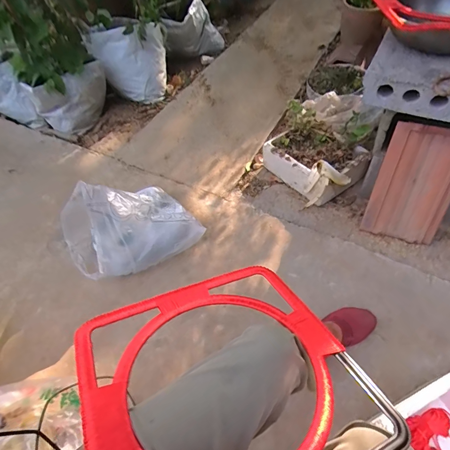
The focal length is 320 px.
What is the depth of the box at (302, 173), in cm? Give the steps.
Opposite edges: (262, 149), (363, 174)
Physical span: about 37.3 cm
Span in the image = sqrt((363 - 262)^2 + (174 - 149)^2) = 104 px
Depth = focal length * physical span / span in the image = 320 * 37.3 / 104 = 114.8 cm
